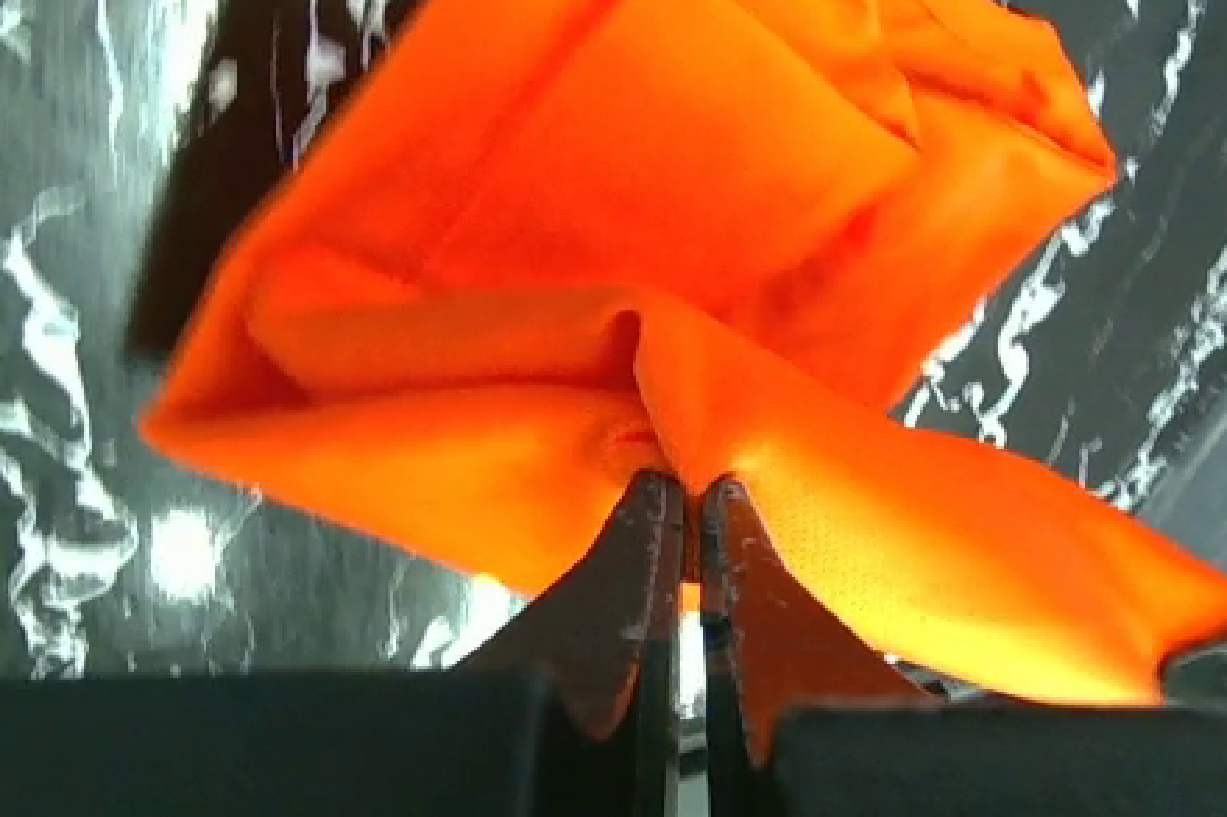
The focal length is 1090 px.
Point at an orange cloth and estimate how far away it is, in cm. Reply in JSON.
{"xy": [701, 140], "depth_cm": 28.7}
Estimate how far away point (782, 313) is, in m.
0.330
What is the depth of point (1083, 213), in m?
0.405
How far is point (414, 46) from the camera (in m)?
0.240
